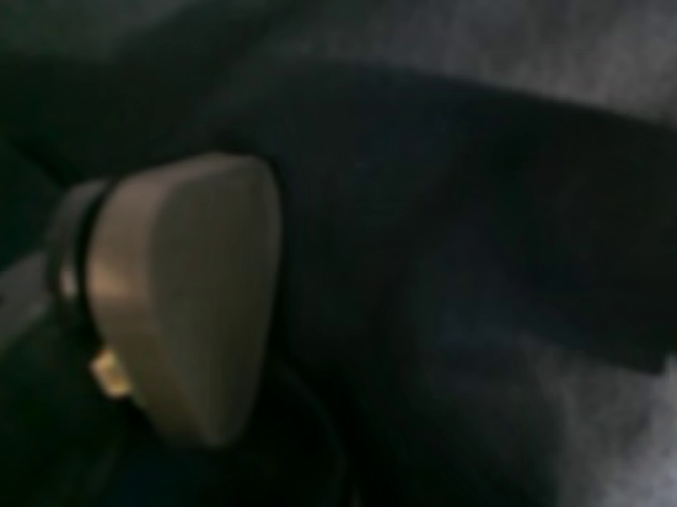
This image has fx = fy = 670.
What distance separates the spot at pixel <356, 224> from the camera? 9.2 centimeters.
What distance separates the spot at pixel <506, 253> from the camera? 8.7 centimeters.
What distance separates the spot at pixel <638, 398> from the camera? 8.3 centimeters.
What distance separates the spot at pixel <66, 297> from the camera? 7.1 centimeters.
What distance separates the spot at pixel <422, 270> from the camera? 9.0 centimeters.
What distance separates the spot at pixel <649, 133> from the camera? 8.0 centimeters.
